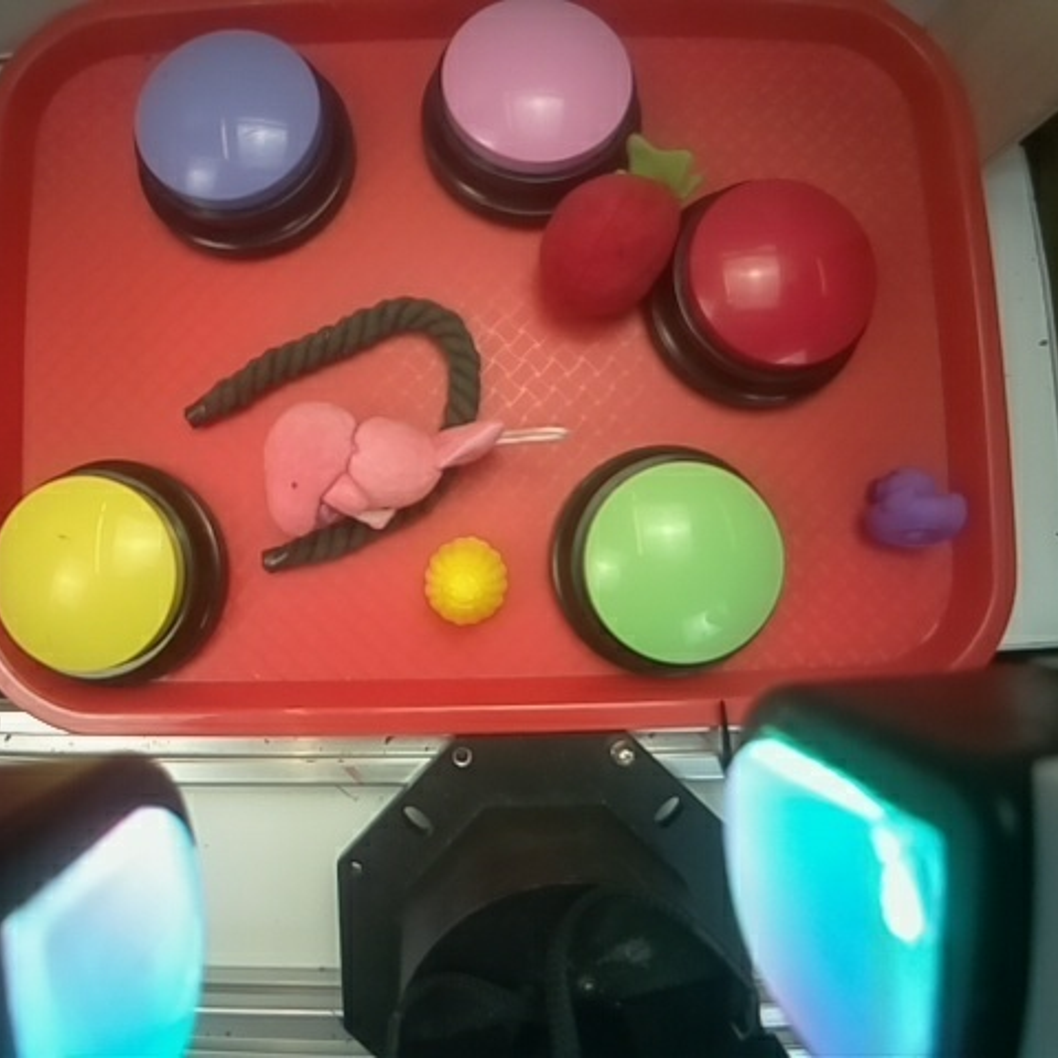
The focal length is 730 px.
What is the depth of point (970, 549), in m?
0.296
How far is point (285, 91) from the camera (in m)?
0.266
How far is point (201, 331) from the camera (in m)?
0.292
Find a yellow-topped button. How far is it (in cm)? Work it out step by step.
Pixel: (87, 560)
Edge pixels: (19, 642), (156, 504)
Apparent size = √((156 - 19)² + (642 - 504)²) = 194 px
Physical size ≈ 6.8 cm
Distance = focal length × physical size / apparent size = 730 × 6.8 / 194 = 25.6 cm
